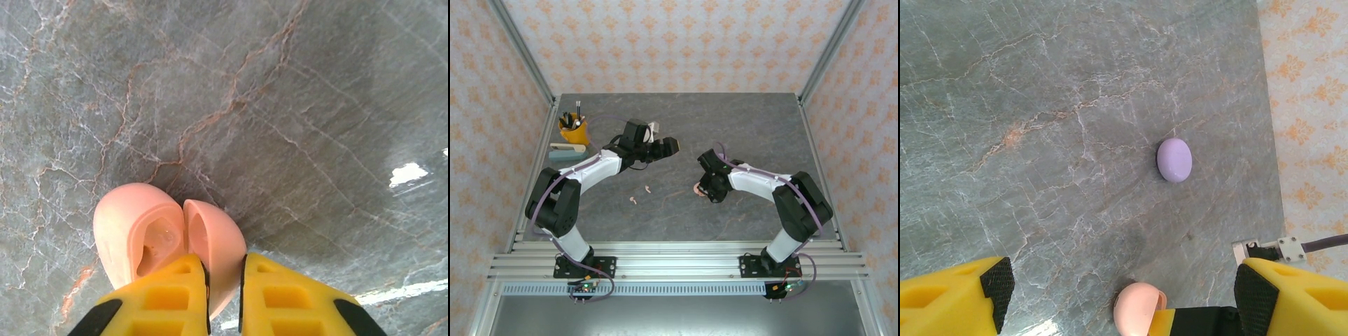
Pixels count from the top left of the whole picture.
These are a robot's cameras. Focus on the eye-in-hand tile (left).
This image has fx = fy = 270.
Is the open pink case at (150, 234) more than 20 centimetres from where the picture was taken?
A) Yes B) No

B

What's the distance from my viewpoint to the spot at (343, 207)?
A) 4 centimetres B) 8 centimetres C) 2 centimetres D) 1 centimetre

B

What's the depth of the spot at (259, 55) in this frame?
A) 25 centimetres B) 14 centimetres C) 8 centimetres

C

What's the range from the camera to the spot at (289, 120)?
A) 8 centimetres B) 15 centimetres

A

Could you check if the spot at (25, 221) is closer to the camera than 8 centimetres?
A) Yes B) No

B

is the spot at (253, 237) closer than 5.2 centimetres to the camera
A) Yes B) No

B

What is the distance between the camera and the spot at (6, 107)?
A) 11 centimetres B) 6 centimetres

A

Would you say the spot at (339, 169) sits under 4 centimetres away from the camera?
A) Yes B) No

B

